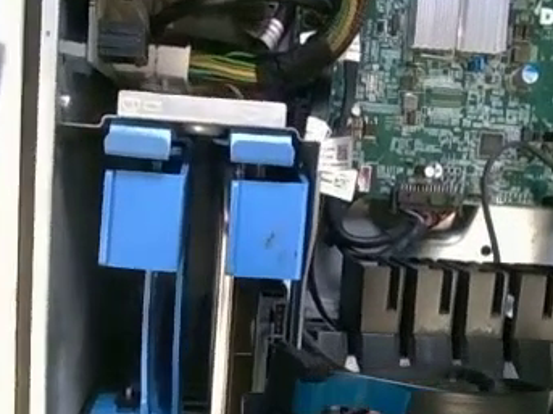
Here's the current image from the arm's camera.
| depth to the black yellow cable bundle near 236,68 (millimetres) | 233 |
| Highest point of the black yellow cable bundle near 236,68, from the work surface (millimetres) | 95 |
